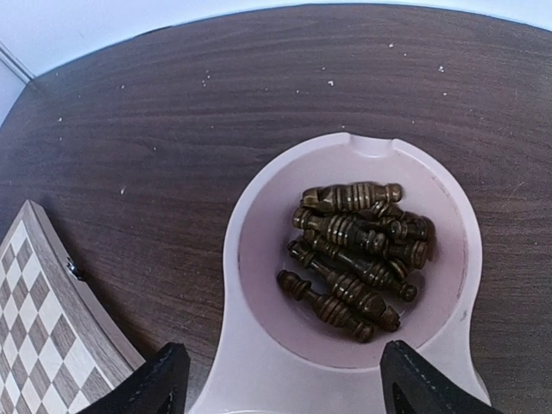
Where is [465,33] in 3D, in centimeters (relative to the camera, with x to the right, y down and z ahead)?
(21.6, -20.0, 25.3)

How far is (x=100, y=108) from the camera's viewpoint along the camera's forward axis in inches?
13.16

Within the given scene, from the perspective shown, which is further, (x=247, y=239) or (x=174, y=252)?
(x=174, y=252)

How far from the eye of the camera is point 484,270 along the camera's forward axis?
162 millimetres

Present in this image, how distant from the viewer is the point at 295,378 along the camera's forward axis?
12.0cm

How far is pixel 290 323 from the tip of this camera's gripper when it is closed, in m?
0.07

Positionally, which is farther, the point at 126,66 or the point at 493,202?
the point at 126,66

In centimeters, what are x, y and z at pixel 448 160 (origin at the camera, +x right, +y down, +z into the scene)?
(13.0, -3.4, 19.9)

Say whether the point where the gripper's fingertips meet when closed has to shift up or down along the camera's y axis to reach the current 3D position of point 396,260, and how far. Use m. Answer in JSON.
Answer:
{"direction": "up", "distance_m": 0.021}

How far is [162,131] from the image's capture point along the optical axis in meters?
0.28

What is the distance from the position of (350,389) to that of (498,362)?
4.54 inches

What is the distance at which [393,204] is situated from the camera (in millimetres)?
176

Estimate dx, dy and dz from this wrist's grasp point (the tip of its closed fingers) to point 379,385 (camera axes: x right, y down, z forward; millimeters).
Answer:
(43, 27, 18)

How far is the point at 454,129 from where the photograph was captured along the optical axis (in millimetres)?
208

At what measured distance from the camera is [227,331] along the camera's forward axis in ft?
0.45

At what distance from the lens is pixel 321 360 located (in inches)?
4.91

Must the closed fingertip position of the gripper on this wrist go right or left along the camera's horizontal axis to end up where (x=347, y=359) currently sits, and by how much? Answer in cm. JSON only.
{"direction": "right", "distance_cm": 3.2}

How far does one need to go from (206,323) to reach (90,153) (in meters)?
0.25

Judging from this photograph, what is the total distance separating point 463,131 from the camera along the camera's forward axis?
0.675 ft

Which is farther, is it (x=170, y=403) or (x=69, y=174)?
(x=69, y=174)

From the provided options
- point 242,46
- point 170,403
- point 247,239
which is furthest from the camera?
point 242,46

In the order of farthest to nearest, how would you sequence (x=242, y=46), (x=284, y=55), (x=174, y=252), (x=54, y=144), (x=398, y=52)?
(x=54, y=144), (x=242, y=46), (x=284, y=55), (x=398, y=52), (x=174, y=252)

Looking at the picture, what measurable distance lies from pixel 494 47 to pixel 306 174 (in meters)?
0.29

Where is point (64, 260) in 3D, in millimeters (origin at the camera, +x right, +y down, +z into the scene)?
(-208, 53, 226)

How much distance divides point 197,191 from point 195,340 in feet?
0.39

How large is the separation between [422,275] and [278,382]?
0.345 ft

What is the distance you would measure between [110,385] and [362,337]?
17.9cm
